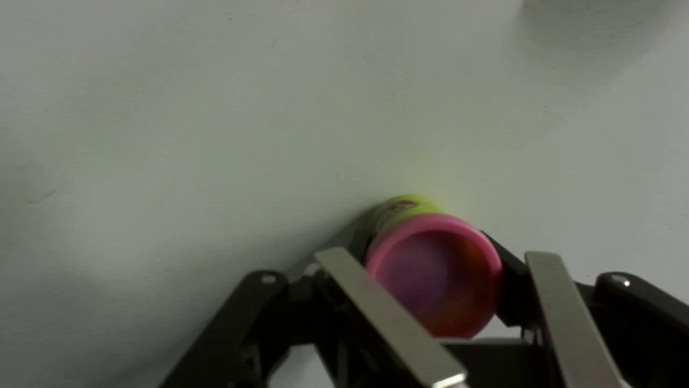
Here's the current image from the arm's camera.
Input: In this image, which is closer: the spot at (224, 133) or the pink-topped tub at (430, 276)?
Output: the pink-topped tub at (430, 276)
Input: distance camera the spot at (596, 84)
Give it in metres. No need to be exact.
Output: 0.17 m
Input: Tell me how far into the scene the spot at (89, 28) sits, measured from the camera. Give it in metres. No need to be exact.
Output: 0.18 m
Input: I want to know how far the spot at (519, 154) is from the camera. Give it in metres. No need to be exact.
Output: 0.18 m
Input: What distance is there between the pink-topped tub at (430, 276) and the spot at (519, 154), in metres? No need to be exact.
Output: 0.08 m
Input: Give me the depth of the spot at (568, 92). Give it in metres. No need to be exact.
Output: 0.17 m
